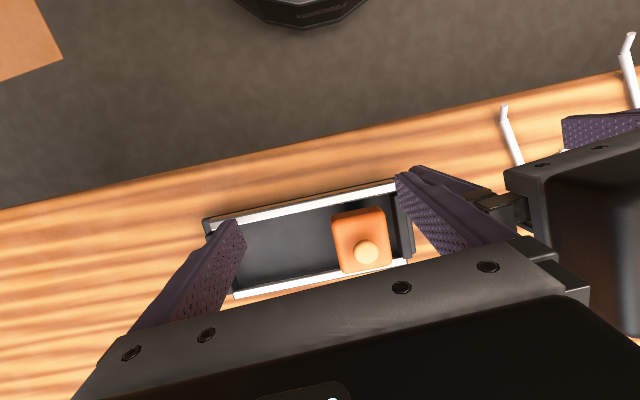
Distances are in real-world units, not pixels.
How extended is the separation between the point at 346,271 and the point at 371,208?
0.207 ft

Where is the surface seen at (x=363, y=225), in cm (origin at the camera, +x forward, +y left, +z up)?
(24.2, -3.9, -2.3)

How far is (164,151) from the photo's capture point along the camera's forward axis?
100.7cm

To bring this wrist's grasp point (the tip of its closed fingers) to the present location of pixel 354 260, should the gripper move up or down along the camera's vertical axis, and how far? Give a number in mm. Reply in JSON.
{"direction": "down", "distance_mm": 47}

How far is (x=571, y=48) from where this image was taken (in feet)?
3.053

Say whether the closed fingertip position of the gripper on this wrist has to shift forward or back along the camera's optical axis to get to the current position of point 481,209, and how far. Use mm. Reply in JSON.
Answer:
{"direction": "back", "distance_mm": 77}

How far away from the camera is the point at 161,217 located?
0.297 m

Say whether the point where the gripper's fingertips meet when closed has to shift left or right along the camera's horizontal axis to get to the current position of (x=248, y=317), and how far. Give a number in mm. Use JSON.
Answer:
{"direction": "left", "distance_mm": 17}

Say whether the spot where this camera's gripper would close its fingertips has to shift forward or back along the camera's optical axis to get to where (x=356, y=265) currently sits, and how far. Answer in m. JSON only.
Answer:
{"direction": "forward", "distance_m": 0.067}

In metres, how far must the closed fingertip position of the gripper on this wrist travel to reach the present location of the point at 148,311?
0.109

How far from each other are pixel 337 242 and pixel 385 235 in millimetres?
44

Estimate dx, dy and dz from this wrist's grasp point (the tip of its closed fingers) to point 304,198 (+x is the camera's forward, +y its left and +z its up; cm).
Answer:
(8.6, 1.4, 1.0)

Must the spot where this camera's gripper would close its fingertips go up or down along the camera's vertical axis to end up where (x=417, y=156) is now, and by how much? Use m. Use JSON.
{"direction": "up", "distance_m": 0.054}

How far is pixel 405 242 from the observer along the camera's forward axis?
267 millimetres

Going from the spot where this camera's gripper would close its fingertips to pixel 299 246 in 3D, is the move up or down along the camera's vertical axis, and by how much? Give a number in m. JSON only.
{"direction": "down", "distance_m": 0.042}

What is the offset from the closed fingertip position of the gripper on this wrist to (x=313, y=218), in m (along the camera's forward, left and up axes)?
(0.101, 0.005, -0.011)

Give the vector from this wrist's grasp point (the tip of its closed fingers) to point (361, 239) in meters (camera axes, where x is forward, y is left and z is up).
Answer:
(0.060, -0.039, -0.027)

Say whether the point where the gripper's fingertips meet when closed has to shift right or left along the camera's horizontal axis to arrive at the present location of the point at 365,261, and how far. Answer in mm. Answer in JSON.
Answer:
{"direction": "right", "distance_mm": 40}

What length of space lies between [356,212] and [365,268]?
5.3 centimetres

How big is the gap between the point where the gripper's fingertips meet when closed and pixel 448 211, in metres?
0.091
